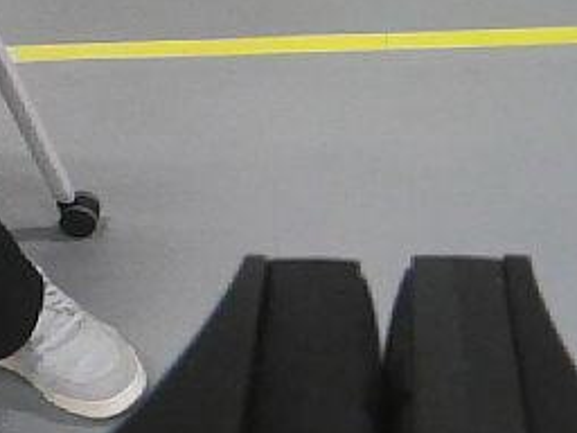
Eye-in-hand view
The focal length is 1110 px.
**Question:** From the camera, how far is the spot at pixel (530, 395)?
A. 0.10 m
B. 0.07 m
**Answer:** A.

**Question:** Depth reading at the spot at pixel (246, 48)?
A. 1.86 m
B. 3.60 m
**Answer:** A.

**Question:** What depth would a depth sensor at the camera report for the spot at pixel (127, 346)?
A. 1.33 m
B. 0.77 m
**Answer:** A.

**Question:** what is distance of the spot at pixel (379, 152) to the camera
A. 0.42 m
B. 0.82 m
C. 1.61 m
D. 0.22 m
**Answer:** C.

